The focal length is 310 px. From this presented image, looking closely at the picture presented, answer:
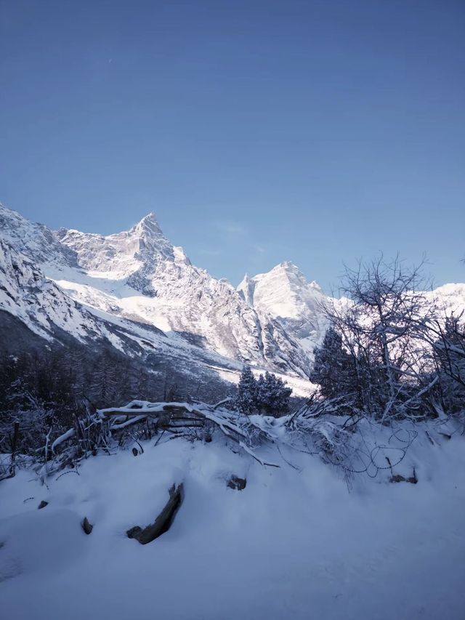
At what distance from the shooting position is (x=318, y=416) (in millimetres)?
5199

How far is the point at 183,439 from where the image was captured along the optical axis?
4.30 metres

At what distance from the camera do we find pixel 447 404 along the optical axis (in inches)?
240

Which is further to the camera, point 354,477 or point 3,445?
point 3,445

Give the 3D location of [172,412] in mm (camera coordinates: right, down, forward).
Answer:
(-894, 1528, 4578)

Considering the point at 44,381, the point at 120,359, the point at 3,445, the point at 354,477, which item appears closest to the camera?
the point at 354,477

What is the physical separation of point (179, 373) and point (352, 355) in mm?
73790

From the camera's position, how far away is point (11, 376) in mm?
30328

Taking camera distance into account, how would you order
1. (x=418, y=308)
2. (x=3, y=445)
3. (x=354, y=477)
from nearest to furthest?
(x=354, y=477) → (x=418, y=308) → (x=3, y=445)

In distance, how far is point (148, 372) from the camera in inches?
2876

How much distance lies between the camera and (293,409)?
5.56 meters

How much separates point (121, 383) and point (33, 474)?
40573 millimetres

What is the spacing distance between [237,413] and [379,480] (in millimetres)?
2226

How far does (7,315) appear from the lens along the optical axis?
65062mm

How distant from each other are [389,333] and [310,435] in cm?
357

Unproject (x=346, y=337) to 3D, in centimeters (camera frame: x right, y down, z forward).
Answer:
(258, 63, 697)

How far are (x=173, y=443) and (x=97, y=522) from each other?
47.6 inches

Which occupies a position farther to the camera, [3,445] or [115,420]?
[3,445]

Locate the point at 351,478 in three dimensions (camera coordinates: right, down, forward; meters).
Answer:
(1.64, 2.32, 4.23)

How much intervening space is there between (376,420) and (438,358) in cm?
160

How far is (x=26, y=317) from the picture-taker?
7000 centimetres

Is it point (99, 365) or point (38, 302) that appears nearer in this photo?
point (99, 365)

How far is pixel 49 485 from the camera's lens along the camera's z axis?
3.78 meters
